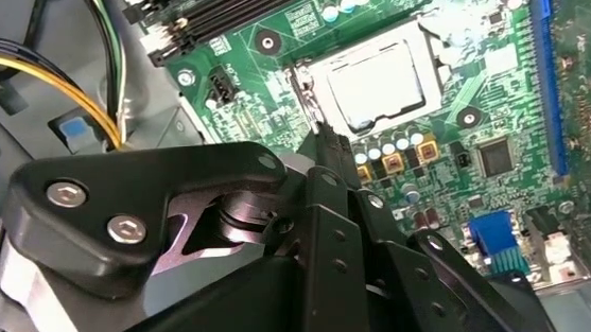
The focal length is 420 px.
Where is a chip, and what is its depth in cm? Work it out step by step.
Pixel: (496, 154)
Edges: (480, 162), (510, 154)
Size in pixels = sqrt((510 - 480)^2 + (162 - 154)^2) = 31 px
Real size ≈ 1.5 cm
Distance from the camera = focal length * real size / size in pixels = 420 * 1.5 / 31 = 20.3 cm
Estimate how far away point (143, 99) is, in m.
0.221
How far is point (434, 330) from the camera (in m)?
0.079
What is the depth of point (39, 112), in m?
0.229
